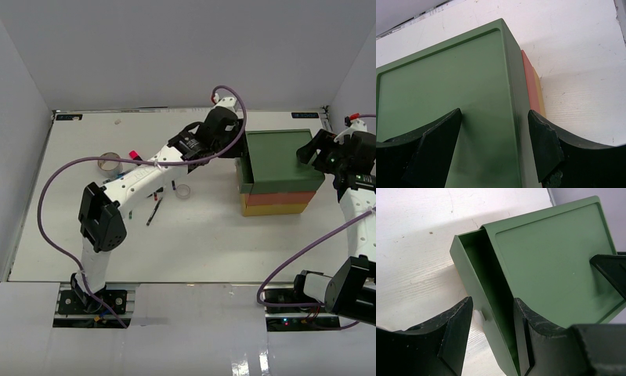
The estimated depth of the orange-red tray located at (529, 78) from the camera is 0.207 metres.
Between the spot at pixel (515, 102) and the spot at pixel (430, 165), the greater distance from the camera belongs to the spot at pixel (515, 102).
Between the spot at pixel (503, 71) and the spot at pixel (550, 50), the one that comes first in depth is the spot at pixel (503, 71).
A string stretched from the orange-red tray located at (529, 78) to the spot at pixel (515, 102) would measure 0.085 metres.
